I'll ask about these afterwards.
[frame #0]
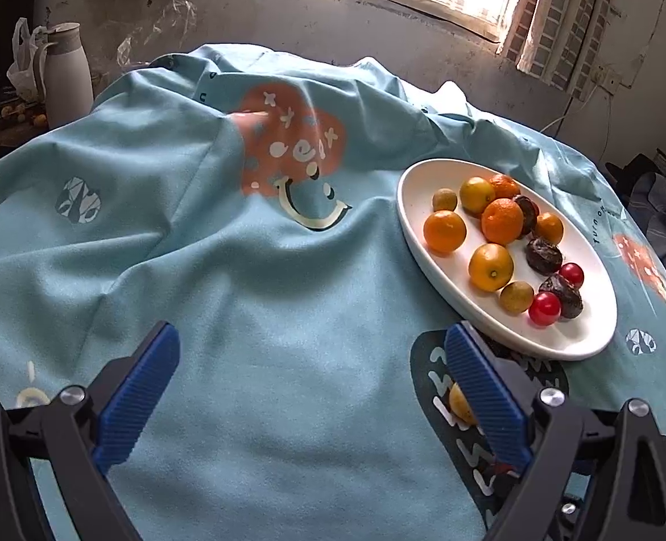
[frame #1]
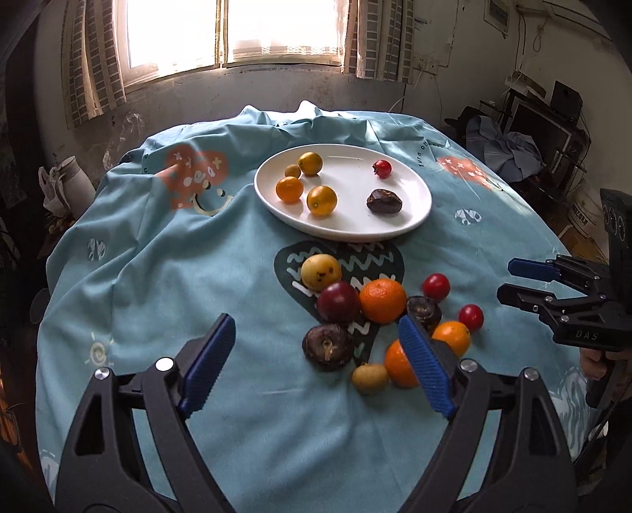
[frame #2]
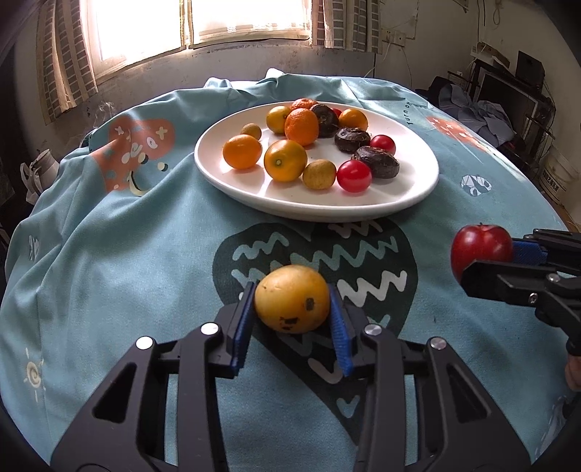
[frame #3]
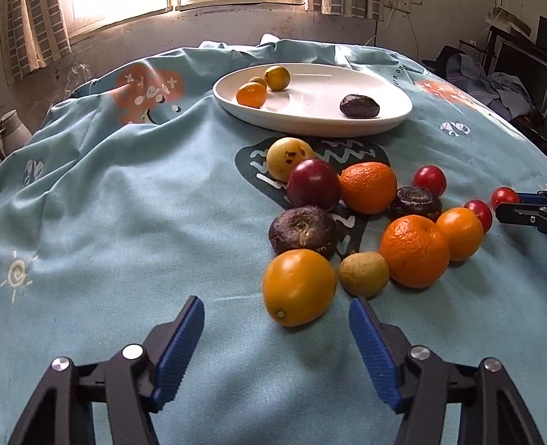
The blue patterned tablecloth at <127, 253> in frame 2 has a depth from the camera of 148 millimeters.
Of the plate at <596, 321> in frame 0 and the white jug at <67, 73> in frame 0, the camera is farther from the white jug.
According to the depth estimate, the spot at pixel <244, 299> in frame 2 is 103 millimeters from the camera.
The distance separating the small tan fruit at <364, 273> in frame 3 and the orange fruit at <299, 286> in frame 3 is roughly 41 millimeters.
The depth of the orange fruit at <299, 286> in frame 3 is 121 millimeters.
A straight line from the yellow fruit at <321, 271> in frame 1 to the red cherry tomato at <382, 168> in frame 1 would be 232 millimeters long.
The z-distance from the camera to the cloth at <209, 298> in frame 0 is 198 millimeters.
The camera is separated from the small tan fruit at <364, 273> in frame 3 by 137 millimeters.
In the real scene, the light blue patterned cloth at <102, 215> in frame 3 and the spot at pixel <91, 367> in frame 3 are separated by 158 millimeters, point to point.
